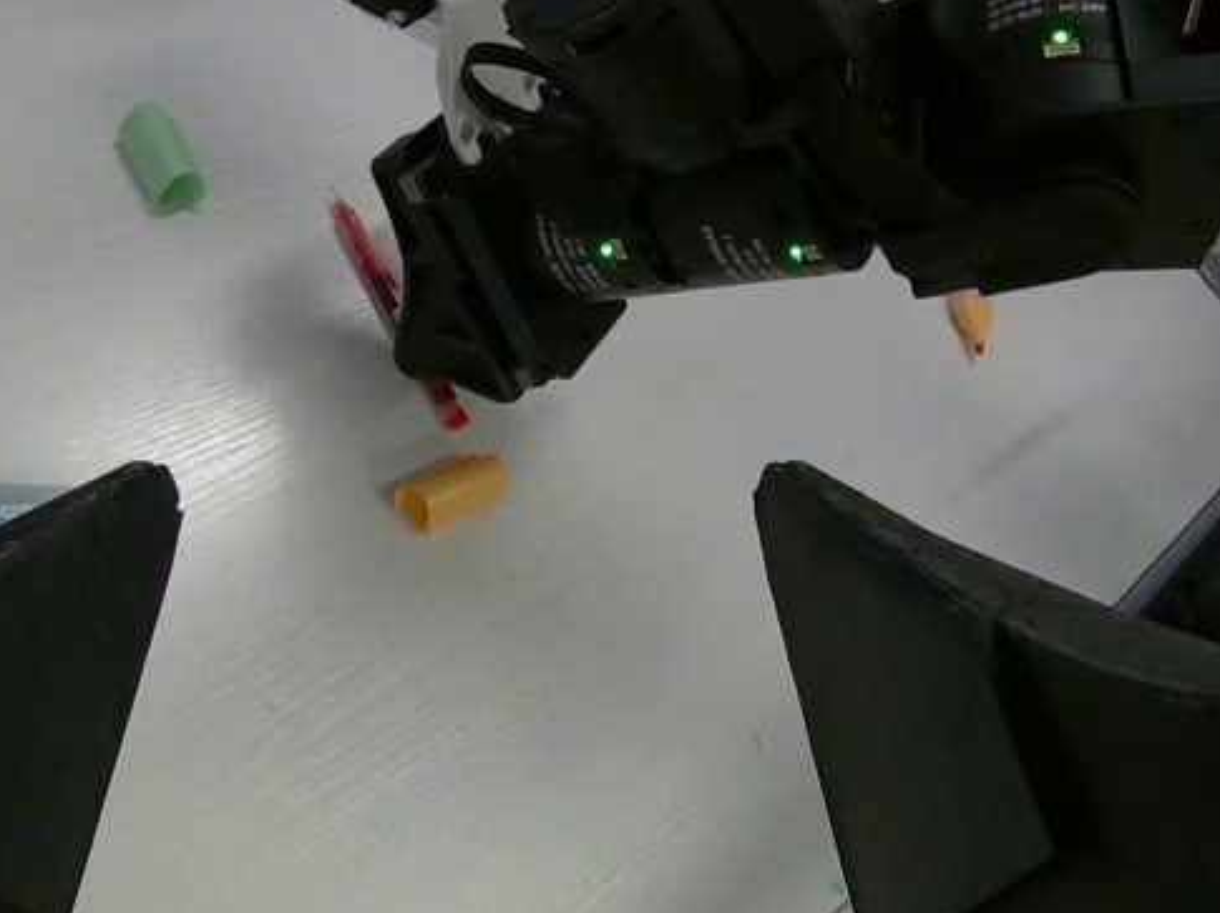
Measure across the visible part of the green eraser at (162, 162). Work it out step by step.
Real span: about 4.4 cm
Edge pixels: (133, 110), (187, 207)
Apparent span = sqrt((187 - 133)^2 + (207 - 110)^2) = 111 px
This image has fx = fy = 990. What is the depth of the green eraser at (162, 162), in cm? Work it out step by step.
Distance from the camera = focal length * real span / apparent span = 990 * 4.4 / 111 = 39.2 cm
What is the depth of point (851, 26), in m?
0.23
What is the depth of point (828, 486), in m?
0.13
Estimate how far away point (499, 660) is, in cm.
38.2
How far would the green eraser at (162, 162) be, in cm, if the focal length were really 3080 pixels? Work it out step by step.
Distance from the camera = focal length * real span / apparent span = 3080 * 4.4 / 111 = 122.1 cm
